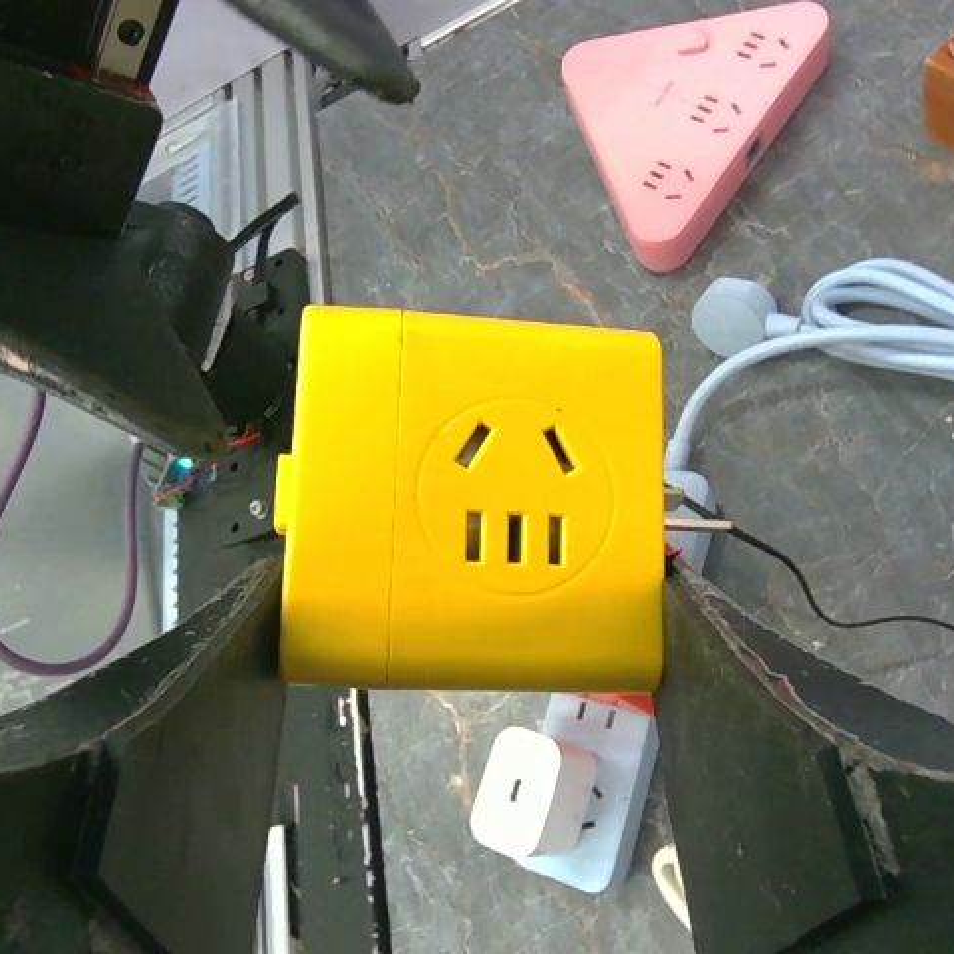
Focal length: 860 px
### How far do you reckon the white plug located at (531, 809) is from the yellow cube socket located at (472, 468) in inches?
Approx. 8.3 inches

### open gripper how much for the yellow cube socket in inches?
Approx. 2.3 inches

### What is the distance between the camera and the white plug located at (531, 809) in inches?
Approx. 11.9 inches

